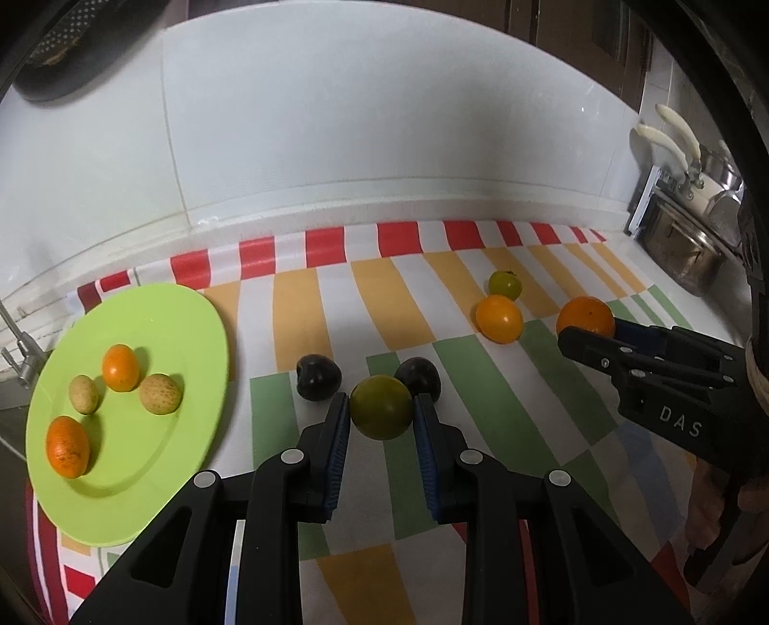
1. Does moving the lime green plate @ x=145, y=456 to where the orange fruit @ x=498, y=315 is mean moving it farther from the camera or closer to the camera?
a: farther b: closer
a
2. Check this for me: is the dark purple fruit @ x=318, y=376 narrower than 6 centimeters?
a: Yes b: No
a
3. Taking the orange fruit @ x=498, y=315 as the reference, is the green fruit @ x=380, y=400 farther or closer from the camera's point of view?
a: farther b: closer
b
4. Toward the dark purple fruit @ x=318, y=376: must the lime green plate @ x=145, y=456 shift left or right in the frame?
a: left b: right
b
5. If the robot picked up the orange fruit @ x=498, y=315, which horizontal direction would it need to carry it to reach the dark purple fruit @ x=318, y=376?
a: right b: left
b
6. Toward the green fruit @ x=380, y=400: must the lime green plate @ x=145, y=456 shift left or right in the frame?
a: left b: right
b
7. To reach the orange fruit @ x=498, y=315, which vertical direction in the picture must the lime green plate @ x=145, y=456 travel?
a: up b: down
a
